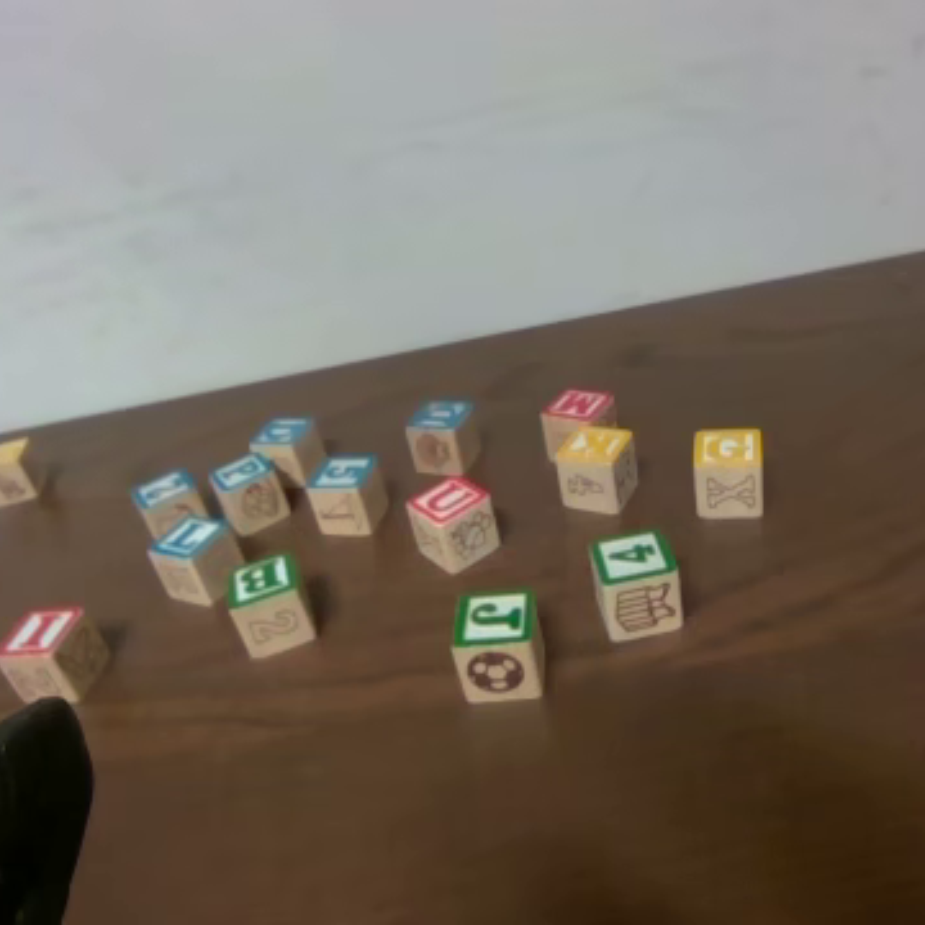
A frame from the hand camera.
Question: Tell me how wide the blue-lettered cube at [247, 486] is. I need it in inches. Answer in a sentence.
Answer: From the image, the width of the blue-lettered cube at [247, 486] is estimated at 1.3 in.

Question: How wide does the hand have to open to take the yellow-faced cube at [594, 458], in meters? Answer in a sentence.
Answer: For the yellow-faced cube at [594, 458], the width is 0.038 m.

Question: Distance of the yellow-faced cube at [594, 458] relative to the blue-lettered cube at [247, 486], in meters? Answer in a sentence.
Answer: In the real scene, the blue-lettered cube at [247, 486] and the yellow-faced cube at [594, 458] are separated by 0.184 m, point to point.

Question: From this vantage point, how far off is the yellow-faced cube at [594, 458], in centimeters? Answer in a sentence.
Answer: The yellow-faced cube at [594, 458] lies at roughly 39.8 cm from the camera.

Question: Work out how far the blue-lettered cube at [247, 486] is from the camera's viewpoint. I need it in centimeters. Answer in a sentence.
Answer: The blue-lettered cube at [247, 486] has a depth from the camera of 44.2 cm.

